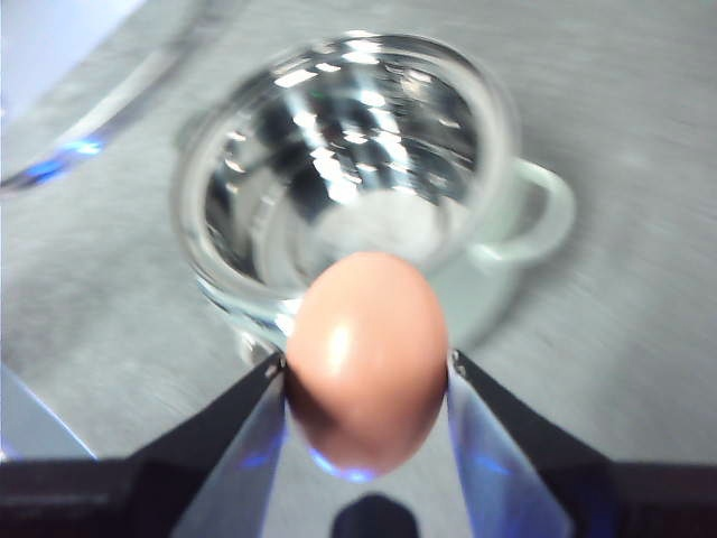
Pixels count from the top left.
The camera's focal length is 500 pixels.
physical length of the egg: 5cm.
the egg span across: 4cm.
